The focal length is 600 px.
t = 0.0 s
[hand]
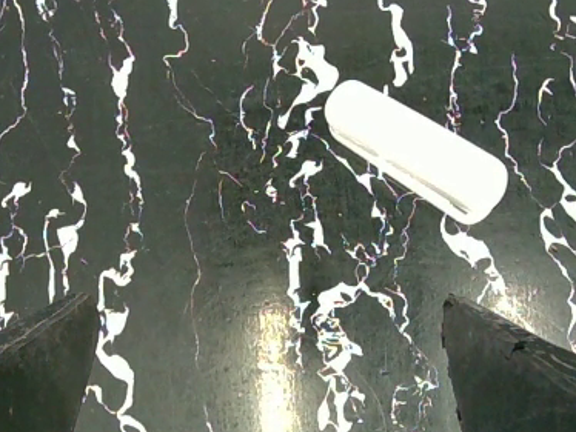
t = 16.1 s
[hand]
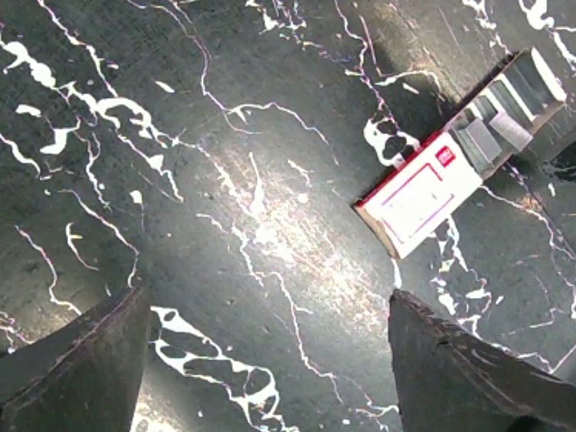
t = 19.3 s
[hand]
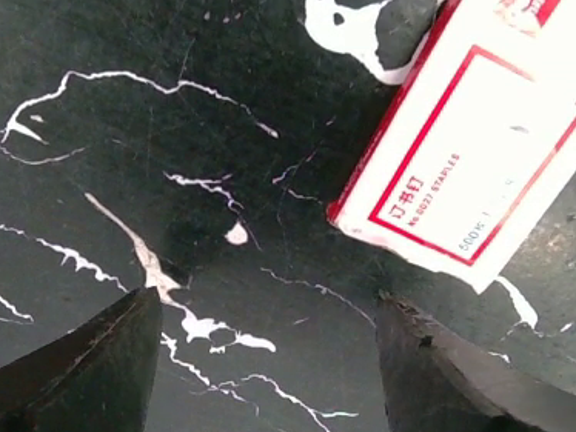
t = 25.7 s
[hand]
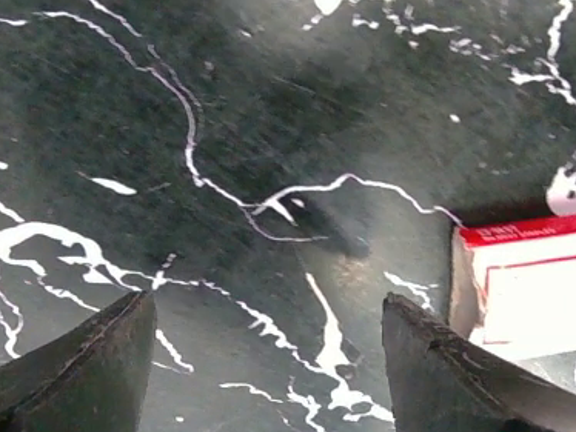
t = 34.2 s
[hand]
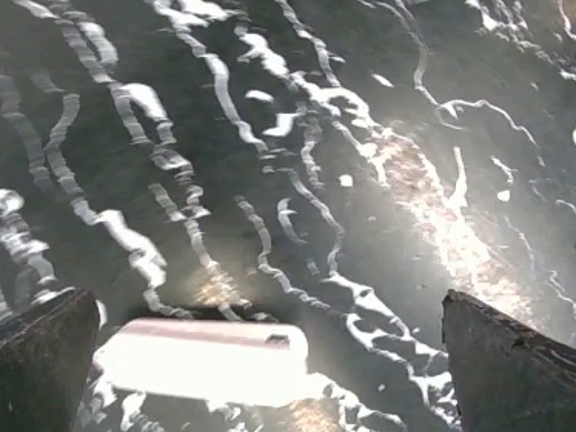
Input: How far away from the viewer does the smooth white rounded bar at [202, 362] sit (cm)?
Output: 30.0 cm
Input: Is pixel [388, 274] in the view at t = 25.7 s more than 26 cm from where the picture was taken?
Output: no
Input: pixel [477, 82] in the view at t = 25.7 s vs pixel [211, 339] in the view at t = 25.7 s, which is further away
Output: pixel [211, 339] in the view at t = 25.7 s
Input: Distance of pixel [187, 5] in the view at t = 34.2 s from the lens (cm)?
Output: 33.5 cm
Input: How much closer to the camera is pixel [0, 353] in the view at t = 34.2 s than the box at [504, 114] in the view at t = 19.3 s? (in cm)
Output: 2.2 cm
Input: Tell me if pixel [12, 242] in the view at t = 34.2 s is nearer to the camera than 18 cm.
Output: no
